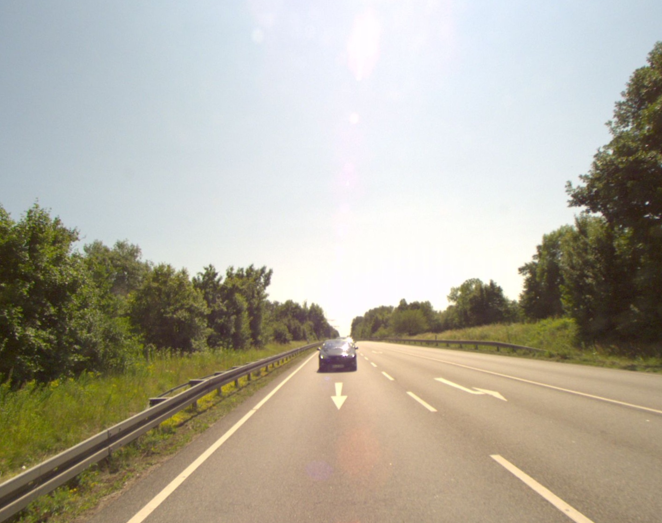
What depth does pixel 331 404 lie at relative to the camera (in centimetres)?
987

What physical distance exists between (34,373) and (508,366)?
16.5 metres

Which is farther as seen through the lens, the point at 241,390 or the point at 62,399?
the point at 241,390

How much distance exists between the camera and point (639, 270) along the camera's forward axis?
20.6 meters

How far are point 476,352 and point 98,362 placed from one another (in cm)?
2410

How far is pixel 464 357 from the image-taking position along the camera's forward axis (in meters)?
23.8

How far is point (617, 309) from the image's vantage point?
67.2 ft

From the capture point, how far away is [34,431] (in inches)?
281

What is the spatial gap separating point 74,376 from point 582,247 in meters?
24.7

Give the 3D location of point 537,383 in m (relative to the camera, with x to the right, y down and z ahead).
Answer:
(6.04, 3.60, 11.90)

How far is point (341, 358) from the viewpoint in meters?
17.7

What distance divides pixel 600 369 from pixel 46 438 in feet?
56.2

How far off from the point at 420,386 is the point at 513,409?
14.1 feet

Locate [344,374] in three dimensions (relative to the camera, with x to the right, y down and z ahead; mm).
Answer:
(574, 4748, 17120)

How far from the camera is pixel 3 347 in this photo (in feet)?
27.8

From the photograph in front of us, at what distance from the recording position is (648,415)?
7337 millimetres

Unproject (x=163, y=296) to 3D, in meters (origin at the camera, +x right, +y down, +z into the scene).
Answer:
(-8.83, 1.99, 22.46)

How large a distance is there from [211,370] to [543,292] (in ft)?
137

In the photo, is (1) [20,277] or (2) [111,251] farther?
(2) [111,251]

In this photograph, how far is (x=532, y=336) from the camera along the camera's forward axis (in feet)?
93.4

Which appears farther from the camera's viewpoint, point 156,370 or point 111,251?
point 111,251

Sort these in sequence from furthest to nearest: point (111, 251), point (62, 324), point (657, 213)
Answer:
1. point (111, 251)
2. point (657, 213)
3. point (62, 324)

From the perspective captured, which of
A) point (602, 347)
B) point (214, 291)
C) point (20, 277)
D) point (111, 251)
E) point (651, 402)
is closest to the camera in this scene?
point (651, 402)
